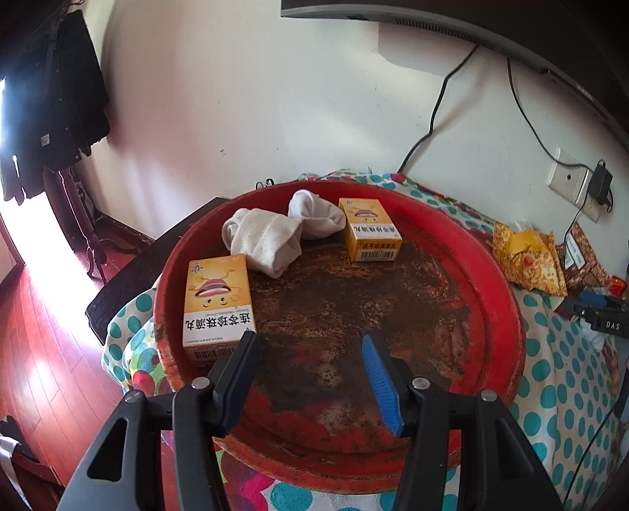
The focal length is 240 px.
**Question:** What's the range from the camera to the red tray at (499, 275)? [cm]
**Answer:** Approximately 19.1 cm.

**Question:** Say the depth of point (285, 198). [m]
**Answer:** Approximately 0.293 m.

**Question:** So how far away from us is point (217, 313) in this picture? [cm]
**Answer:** Approximately 15.4 cm.

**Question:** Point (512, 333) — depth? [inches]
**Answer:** Approximately 5.8 in.

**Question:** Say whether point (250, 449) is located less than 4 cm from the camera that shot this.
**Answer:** No.

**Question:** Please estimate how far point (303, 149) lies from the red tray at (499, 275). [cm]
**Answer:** Approximately 43.3 cm.

